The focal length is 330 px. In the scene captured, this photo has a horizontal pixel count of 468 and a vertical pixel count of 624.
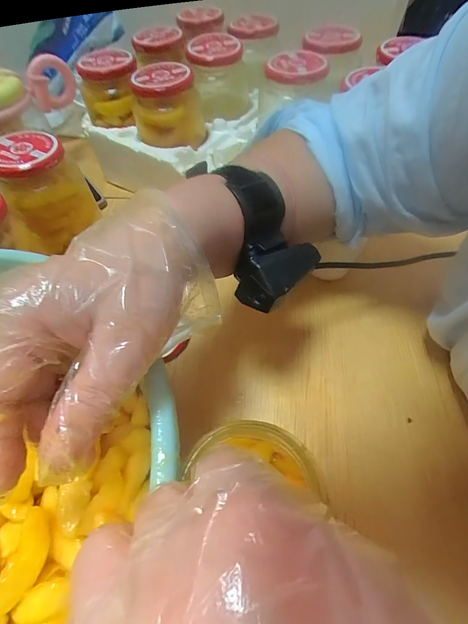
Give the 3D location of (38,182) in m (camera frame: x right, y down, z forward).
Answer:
(-0.187, -0.124, 0.316)

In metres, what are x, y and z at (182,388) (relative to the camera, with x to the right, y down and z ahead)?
(-0.046, 0.068, 0.293)

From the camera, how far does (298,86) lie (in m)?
0.353

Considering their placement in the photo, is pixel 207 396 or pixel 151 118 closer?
pixel 207 396

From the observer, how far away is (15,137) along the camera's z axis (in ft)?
1.070

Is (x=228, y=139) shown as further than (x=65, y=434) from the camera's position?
Yes

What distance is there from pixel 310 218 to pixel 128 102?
11.97 inches

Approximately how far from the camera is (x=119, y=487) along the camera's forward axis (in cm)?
20.0

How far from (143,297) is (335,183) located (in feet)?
0.620

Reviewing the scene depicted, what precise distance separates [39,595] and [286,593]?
180 mm

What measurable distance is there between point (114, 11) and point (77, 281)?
63.4 centimetres

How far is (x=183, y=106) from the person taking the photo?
1.236 feet

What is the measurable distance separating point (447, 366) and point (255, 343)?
0.175m

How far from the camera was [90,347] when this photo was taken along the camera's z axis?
0.138m

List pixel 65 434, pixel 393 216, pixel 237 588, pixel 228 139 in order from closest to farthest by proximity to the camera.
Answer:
1. pixel 237 588
2. pixel 65 434
3. pixel 393 216
4. pixel 228 139

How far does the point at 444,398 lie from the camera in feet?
0.935

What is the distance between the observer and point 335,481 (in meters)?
0.264

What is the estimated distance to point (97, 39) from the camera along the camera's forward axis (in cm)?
57.3

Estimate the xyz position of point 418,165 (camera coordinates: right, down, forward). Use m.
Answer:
(0.119, -0.095, 0.213)

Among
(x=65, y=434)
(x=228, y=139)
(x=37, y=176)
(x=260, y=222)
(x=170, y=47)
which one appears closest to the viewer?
(x=65, y=434)

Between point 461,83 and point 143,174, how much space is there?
0.335 metres

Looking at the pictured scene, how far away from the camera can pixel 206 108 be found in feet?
1.493

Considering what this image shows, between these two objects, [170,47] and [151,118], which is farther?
[170,47]
